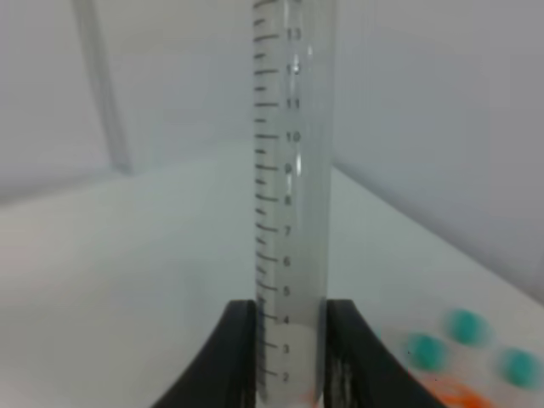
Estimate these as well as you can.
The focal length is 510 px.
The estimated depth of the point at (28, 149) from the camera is 58.9 cm.
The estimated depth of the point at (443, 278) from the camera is 50.5 cm.
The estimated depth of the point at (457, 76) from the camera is 51.3 cm.
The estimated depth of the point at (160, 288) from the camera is 48.6 cm.
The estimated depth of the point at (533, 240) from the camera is 49.5 cm.
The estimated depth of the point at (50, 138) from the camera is 59.6 cm.
